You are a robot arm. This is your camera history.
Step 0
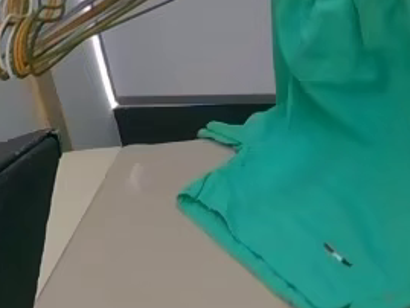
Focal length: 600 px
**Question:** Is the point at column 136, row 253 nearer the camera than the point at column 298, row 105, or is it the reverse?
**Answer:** the point at column 136, row 253

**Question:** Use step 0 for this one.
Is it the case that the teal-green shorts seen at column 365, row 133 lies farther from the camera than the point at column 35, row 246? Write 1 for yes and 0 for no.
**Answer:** 1

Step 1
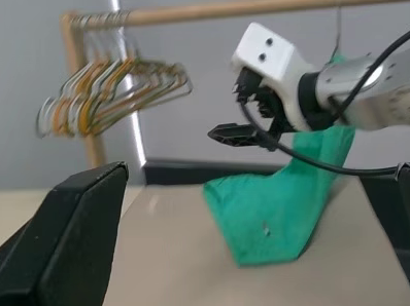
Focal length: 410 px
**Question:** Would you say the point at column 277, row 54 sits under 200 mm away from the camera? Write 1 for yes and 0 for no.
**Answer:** 0

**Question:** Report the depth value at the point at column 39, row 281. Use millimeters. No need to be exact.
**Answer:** about 61 mm

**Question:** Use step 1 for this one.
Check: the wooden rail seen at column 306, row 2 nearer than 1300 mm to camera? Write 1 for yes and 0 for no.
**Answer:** 1

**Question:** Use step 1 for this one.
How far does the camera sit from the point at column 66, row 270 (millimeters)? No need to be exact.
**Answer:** about 67 mm

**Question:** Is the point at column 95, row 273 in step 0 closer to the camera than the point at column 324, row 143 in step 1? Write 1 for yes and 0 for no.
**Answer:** 1

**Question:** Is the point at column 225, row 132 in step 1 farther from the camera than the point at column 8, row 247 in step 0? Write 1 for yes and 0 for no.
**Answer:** 1

